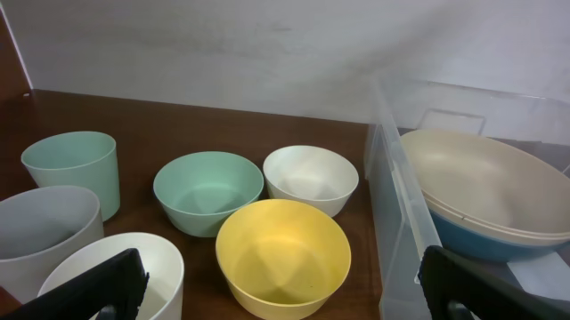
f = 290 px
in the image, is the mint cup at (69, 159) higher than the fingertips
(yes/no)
yes
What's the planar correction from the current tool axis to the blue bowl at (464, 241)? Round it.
18 cm right, 13 cm down
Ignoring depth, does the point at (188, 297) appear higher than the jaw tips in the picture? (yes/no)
no
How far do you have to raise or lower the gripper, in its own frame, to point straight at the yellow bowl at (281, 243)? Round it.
14 cm down
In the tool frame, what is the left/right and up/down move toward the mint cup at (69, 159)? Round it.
24 cm left, 6 cm down
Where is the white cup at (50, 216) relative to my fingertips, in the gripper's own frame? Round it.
20 cm left, 7 cm down, 12 cm forward
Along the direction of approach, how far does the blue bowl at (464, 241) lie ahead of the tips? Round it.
around 15 cm
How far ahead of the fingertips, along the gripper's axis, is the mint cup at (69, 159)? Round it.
around 21 cm
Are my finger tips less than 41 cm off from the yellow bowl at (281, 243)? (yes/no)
yes
